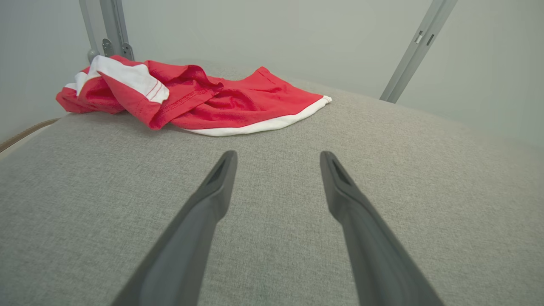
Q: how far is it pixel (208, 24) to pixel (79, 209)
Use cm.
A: about 69.8 cm
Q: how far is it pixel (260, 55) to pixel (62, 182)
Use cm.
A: about 67.0 cm
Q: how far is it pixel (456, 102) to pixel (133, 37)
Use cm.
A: about 121.3 cm
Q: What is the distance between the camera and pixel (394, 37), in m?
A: about 0.648 m
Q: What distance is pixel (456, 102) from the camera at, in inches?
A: about 29.5 in
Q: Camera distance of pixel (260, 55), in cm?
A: about 72.8 cm
